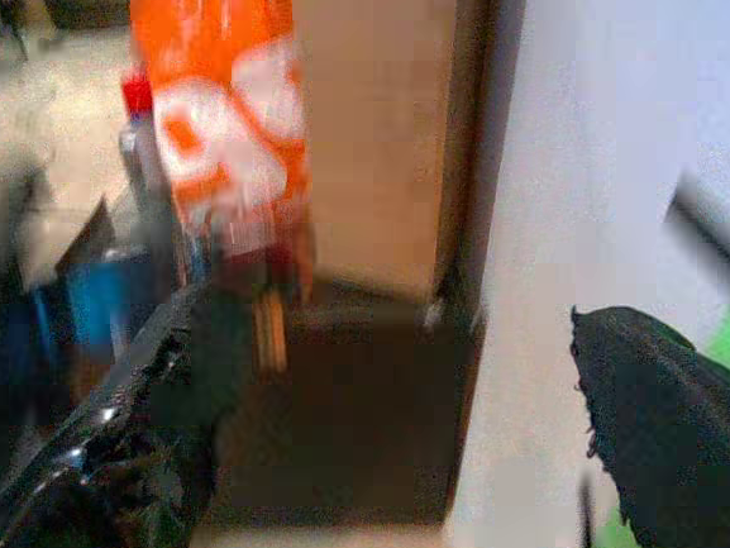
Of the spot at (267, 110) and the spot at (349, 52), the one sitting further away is the spot at (267, 110).
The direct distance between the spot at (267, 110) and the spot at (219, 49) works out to 0.090 m.
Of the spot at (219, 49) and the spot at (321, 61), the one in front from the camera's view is the spot at (321, 61).
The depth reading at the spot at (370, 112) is 0.520 m.
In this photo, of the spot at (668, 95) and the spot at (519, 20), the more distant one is the spot at (519, 20).
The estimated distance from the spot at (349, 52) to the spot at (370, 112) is 0.060 m.
